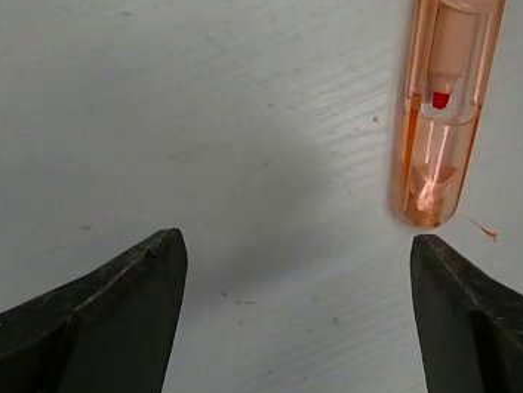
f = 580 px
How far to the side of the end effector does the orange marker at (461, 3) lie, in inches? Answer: It's 1.9 in right.
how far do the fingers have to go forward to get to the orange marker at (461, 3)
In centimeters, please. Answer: Roughly 7.1 cm ahead of the tips.
